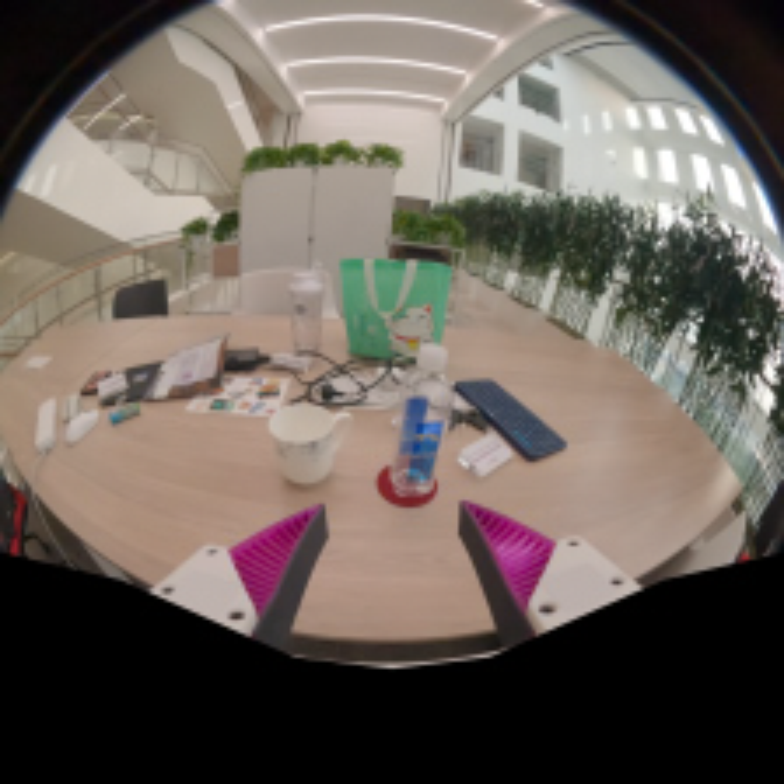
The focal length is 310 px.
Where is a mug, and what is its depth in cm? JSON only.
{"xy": [313, 453], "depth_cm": 37.1}
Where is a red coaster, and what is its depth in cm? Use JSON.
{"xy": [383, 484], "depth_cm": 42.9}
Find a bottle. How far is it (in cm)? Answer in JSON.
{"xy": [306, 288], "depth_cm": 68.3}
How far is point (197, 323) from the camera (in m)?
0.973
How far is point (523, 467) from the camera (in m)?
0.486
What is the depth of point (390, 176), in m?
2.472
